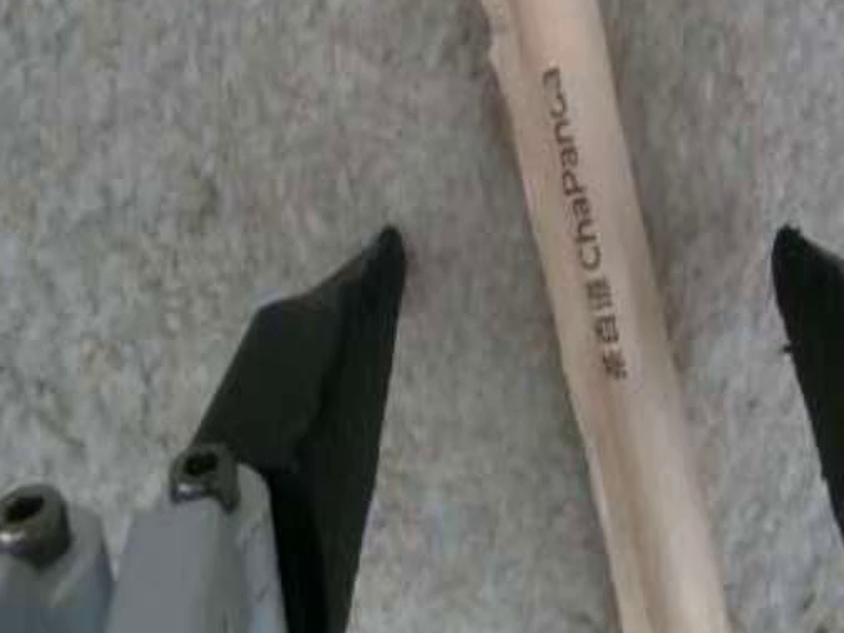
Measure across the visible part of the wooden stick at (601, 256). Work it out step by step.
True size ≈ 1.6 cm
Opposite edges: (542, 271), (648, 246)
Size in pixels = √((648 − 542)² + (271 − 246)²) = 109 px
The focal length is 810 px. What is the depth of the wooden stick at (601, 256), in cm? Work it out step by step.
Depth = focal length × true size ÷ size in pixels = 810 × 1.6 ÷ 109 = 11.9 cm
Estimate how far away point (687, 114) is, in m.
0.13
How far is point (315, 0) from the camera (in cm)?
12.0
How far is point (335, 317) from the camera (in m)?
0.10
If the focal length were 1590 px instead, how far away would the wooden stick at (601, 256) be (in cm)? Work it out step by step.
Depth = focal length × true size ÷ size in pixels = 1590 × 1.6 ÷ 109 = 23.3 cm
